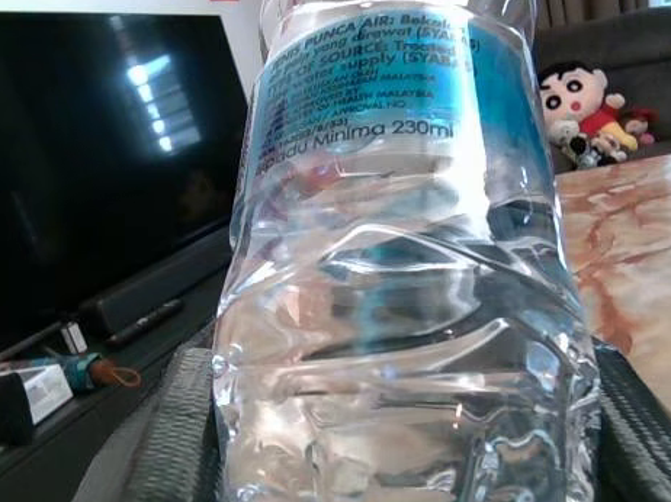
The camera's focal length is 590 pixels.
Operator: What's the distance to pixel (x=571, y=327) from the camera position? In cm, please.
Robot: The depth is 6.9 centimeters.
Operator: how far apart pixel (x=571, y=327) and pixel (x=660, y=364)
In cm, please.
Robot: approx 30.6 centimeters
Operator: What margin of depth does pixel (x=660, y=364) have over pixel (x=267, y=100)? In cm, please.
Robot: About 23.0 centimeters further away.
Operator: does pixel (x=413, y=135) exceed 20 centimeters in distance from the camera
Yes or no?
Robot: no
Operator: Are the camera and pixel (x=506, y=132) separated by more than 20 centimeters? Yes or no?
Robot: no
